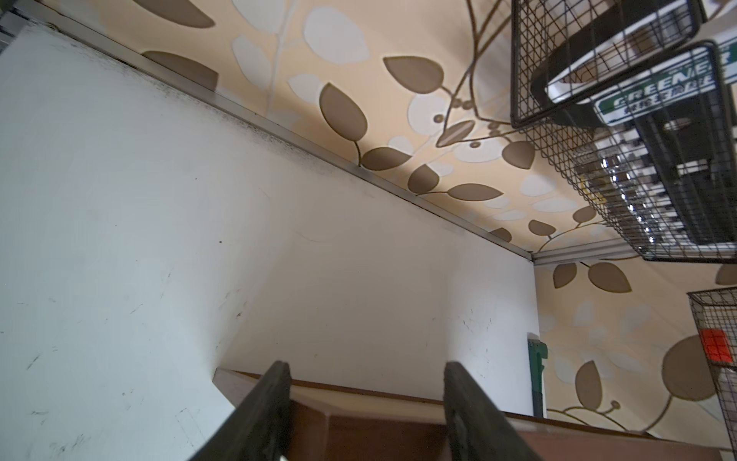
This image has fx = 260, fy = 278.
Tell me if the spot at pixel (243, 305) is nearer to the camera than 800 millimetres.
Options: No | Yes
Yes
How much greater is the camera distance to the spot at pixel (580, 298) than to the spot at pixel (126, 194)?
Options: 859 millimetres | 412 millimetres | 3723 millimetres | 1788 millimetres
412 millimetres
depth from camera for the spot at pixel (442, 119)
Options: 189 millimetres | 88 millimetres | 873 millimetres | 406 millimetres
406 millimetres
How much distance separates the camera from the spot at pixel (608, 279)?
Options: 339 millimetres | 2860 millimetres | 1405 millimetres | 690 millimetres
690 millimetres
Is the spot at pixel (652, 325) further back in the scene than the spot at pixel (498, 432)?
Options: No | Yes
Yes
